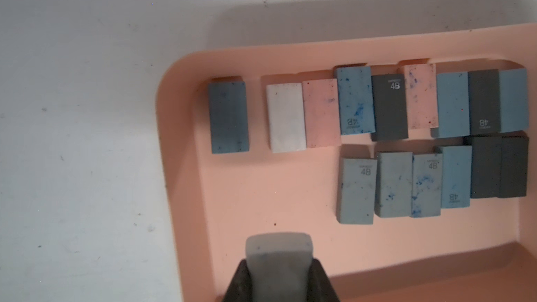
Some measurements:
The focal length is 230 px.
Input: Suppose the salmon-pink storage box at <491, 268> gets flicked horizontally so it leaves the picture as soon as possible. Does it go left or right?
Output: Right.
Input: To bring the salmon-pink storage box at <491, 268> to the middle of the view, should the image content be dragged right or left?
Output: Left.
